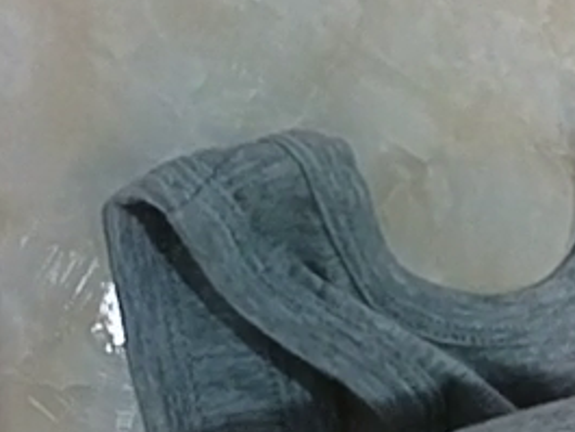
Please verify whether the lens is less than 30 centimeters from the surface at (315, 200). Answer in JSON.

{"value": true}

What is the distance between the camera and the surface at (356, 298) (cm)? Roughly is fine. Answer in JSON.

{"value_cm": 17}

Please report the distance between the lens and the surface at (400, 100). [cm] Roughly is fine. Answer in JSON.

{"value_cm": 20}

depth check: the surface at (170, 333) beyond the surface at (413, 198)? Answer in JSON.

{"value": false}

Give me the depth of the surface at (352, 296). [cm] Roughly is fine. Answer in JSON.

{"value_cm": 17}

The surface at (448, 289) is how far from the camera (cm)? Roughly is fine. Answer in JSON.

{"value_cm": 18}

